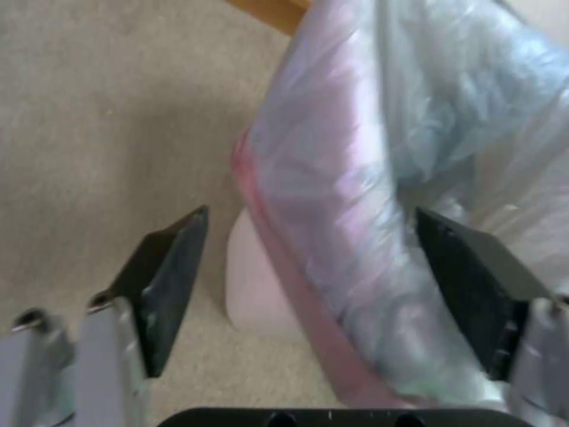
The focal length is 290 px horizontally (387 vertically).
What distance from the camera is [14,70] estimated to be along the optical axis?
0.29 m

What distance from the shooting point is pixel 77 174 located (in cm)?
29.6

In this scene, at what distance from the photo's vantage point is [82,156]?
30.2 centimetres

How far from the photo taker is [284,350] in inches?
13.64

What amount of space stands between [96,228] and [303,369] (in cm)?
25.7

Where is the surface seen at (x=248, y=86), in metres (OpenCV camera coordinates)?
(-0.051, -0.134, 0.407)

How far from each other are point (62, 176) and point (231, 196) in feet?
0.57

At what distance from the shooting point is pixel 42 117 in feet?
0.97

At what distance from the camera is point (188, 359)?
300 mm

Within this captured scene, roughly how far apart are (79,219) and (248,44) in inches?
10.91

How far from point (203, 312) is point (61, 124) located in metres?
0.21

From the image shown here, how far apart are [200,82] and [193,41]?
0.150ft

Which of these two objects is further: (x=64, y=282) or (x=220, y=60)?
(x=220, y=60)

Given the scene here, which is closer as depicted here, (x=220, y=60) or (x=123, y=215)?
(x=123, y=215)

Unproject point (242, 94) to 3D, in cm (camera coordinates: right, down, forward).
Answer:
(-5.9, -12.4, 40.0)

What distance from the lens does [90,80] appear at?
0.32 metres

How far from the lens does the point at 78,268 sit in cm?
27.7

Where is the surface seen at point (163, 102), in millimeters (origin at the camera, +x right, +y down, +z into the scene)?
(-148, -102, 352)

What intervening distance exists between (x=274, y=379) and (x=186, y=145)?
23.3 centimetres

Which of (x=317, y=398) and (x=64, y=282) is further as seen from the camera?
(x=317, y=398)

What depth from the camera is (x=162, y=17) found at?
37.2cm
